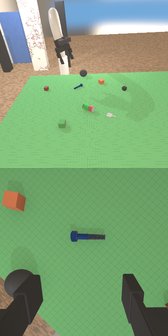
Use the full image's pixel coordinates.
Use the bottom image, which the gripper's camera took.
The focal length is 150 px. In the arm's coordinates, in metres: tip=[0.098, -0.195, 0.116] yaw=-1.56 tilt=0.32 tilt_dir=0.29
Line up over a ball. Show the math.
Ball: pixel (15, 280)
Spot straight below the gripper: (96, 269)
Gap right in the image ≈ -0.140 m
Gap up in the image ≈ -0.014 m
Image right, in the arm's axes = (cos(yaw), sin(yaw)) = (cos(-1.56), sin(-1.56)) = (0.011, -1.000)
Image up, in the arm's axes = (-sin(yaw), cos(yaw)) = (1.000, 0.011)
Move = gap right · image right + gap up · image up = -0.140 · (0.011, -1.000) + (-0.014) · (1.000, 0.011) = (-0.016, 0.140) m
New position = tip + move = (0.098, -0.195) + (-0.016, 0.140) = (0.082, -0.055) m
Distance to move = √((-0.016)² + 0.140²) = 0.141 m
Lined up already (within 0.02 m)? 0.141 ≥ 0.02, so no
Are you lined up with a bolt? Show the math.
Bolt: pixel (85, 236)
Spot straight below the gripper: (96, 269)
Gap right in the image ≈ -0.020 m
Gap up in the image ≈ 0.065 m
Image right, in the arm's axes = (cos(yaw), sin(yaw)) = (cos(-1.56), sin(-1.56)) = (0.011, -1.000)
Image up, in the arm's axes = (-sin(yaw), cos(yaw)) = (1.000, 0.011)
Move = gap right · image right + gap up · image up = -0.020 · (0.011, -1.000) + 0.065 · (1.000, 0.011) = (0.065, 0.021) m
New position = tip + move = (0.098, -0.195) + (0.065, 0.021) = (0.163, -0.174) m
Distance to move = √(0.065² + 0.021²) = 0.068 m
Lined up (within 0.02 m)? 0.068 ≥ 0.02, so no
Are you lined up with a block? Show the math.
Block: pixel (13, 200)
Spot straight below the gripper: (96, 269)
Gap right in the image ≈ -0.157 m
Gap up in the image ≈ 0.136 m
Image right, in the arm's axes = (cos(yaw), sin(yaw)) = (cos(-1.56), sin(-1.56)) = (0.011, -1.000)
Image up, in the arm's axes = (-sin(yaw), cos(yaw)) = (1.000, 0.011)
Move = gap right · image right + gap up · image up = -0.157 · (0.011, -1.000) + 0.136 · (1.000, 0.011) = (0.134, 0.158) m
New position = tip + move = (0.098, -0.195) + (0.134, 0.158) = (0.232, -0.037) m
Distance to move = √(0.134² + 0.158²) = 0.207 m
Lined up (within 0.02 m)? 0.207 ≥ 0.02, so no
